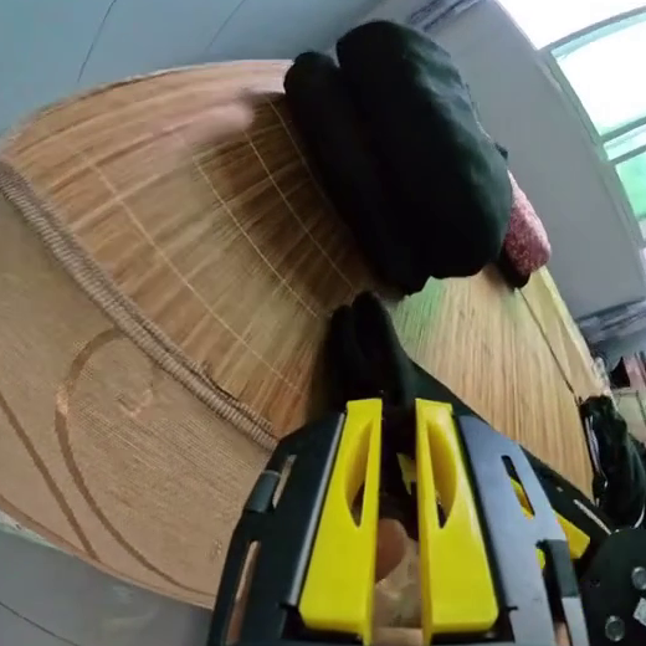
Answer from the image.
estimated 3D distance, the spot at <500, 184> to the spot at <636, 488>: 1079 mm
the spot at <500, 184> z distance from camera: 372 mm
estimated depth of the spot at <511, 137>: 1921 mm
the spot at <378, 255> distance from lens: 369 mm
the spot at <636, 488> farther than the spot at <302, 404> by: 486 mm
more distant of the spot at <226, 454> / the spot at <326, 174>: the spot at <326, 174>
